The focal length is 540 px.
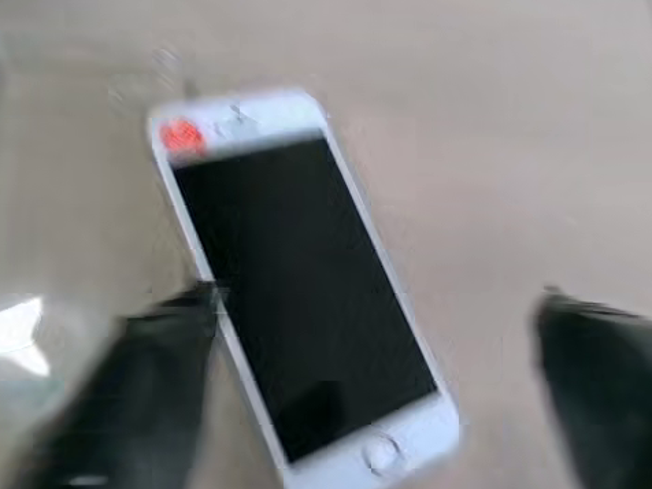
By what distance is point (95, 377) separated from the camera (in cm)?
6.5

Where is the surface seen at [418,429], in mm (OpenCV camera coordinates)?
(24, 48, 137)

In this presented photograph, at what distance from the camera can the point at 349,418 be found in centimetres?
13.5

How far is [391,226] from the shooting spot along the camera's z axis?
0.533 ft

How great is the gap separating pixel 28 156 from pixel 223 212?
55 mm

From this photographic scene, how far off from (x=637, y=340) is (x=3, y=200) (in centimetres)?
14.5

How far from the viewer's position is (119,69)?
159mm

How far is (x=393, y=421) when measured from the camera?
0.450ft

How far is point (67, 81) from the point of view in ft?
0.508

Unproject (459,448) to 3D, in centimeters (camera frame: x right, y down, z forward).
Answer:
(3.5, 5.4, 14.0)

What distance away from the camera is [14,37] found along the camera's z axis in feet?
0.512

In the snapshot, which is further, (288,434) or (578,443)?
(288,434)

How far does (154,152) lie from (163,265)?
3.1 cm

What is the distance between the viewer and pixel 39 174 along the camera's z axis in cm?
14.4

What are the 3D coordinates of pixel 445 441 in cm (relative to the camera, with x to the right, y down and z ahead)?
(3.1, 5.1, 13.6)

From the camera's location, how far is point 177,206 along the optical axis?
0.146 meters

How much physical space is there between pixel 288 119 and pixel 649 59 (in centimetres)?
16.0

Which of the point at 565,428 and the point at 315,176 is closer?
the point at 565,428

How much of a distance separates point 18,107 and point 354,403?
0.122 m

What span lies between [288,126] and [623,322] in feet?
0.371

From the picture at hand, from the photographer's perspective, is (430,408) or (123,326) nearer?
(123,326)
